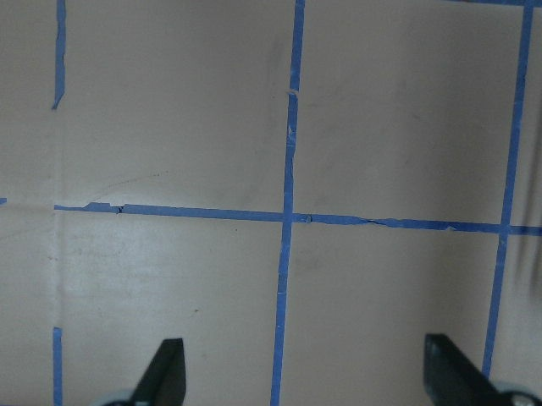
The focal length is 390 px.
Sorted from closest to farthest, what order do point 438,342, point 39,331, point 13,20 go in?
point 438,342, point 13,20, point 39,331

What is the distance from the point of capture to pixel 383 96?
408 mm

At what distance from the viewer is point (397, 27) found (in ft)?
1.313

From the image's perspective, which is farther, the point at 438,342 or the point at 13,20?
the point at 13,20

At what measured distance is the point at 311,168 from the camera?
41.5 centimetres

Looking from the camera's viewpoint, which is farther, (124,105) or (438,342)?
(124,105)

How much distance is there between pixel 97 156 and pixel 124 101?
6.5 centimetres

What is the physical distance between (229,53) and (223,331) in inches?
11.72

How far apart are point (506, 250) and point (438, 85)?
0.640 ft

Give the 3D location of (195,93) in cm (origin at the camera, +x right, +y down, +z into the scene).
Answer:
(-8.4, -11.1, 40.5)

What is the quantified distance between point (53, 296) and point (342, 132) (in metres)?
0.360

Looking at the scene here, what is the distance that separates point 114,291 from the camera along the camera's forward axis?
0.427m

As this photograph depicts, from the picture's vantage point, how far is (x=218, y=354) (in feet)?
1.432

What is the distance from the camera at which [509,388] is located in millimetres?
446

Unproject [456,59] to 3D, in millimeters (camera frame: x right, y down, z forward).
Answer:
(188, -146, 405)

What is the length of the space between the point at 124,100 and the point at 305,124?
18.9cm

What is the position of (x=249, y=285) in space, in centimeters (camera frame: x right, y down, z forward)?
(-2.9, 9.3, 42.8)

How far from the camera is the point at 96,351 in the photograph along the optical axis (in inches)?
17.09

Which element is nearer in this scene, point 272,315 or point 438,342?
point 438,342

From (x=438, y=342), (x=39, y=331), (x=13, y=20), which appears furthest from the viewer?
(x=39, y=331)

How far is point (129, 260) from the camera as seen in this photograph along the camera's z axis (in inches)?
16.67

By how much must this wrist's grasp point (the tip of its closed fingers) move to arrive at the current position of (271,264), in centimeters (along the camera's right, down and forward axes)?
(-1.6, 1.0, 26.6)

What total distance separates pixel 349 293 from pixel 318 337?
0.062 metres

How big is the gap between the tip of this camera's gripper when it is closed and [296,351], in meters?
0.298

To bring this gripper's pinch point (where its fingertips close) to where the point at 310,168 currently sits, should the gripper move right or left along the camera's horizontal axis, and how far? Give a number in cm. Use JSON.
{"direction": "right", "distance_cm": 2.6}

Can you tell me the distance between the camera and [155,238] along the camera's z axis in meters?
0.421

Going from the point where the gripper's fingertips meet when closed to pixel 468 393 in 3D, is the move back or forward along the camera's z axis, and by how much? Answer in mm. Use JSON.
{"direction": "back", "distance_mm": 48}
